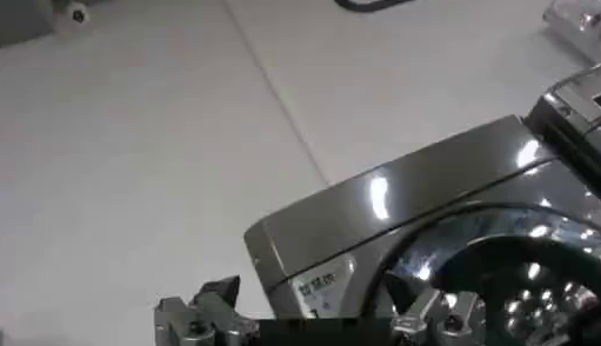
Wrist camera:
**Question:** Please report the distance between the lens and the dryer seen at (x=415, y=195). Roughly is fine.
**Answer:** 77 cm

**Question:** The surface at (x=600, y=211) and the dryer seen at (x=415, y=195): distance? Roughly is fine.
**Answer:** 35 cm

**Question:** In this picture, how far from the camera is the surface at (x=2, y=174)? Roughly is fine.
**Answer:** 177 cm

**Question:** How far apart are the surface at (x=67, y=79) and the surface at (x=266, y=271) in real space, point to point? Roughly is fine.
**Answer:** 207 cm

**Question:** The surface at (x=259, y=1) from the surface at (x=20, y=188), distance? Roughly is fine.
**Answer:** 184 cm

